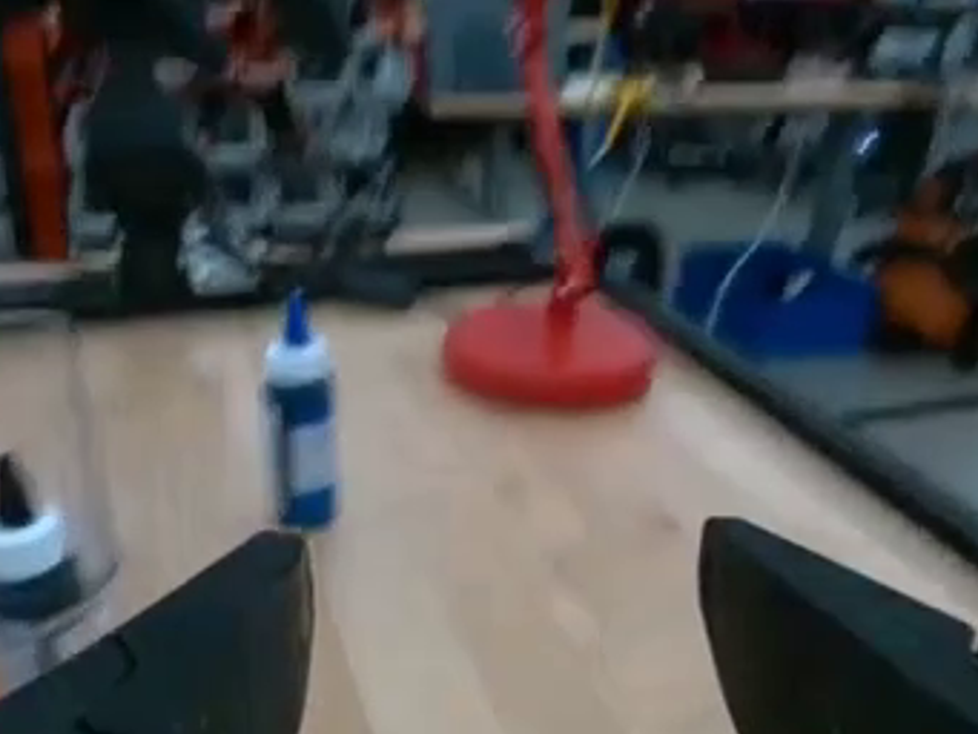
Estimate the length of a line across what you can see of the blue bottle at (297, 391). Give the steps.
Real span ≈ 11.9 cm
Edge pixels: (292, 297), (306, 528)
Apparent span = √((306 − 292)² + (528 − 297)²) = 231 px
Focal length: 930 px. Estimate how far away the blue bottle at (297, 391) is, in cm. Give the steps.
Distance from the camera = focal length × real span ÷ apparent span = 930 × 11.9 ÷ 231 = 47.9 cm
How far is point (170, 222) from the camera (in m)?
0.733
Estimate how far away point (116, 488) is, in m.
0.518
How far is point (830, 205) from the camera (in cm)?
303.9
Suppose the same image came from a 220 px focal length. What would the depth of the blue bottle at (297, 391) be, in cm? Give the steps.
Distance from the camera = focal length × real span ÷ apparent span = 220 × 11.9 ÷ 231 = 11.3 cm
